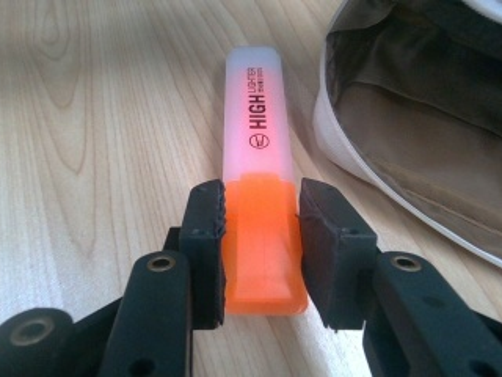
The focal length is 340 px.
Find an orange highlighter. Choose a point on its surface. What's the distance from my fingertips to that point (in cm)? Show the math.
Where the fingertips would meet: at (258, 208), depth ~ 11.2 cm
Orange highlighter: at (265, 289), depth ~ 8.2 cm
Ahead = object depth - fingertip depth = 8.2 - 11.2 = -3.0 cm
Right of the fingertips ~ -0.1 cm
Down from the fingertips ~ 1.8 cm
Straight-line distance = sqrt(ahead**2 + right**2 + down**2) = sqrt((-3.0)**2 + (-0.1)**2 + 1.8**2) = 3.5 cm
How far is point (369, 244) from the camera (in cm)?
6.6
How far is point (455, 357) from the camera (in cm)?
4.5
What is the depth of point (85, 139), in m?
0.160
